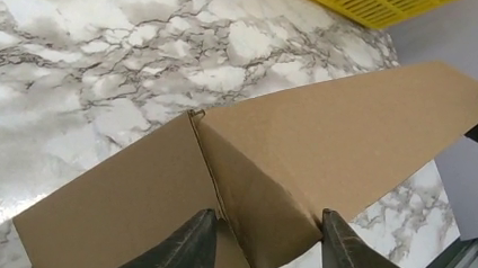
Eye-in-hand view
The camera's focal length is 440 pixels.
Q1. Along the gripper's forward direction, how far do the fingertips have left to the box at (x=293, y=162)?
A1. ~2.2 centimeters

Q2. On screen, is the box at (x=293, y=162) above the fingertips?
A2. yes

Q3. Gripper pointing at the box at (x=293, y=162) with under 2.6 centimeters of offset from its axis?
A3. yes

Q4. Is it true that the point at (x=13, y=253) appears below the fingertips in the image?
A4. yes

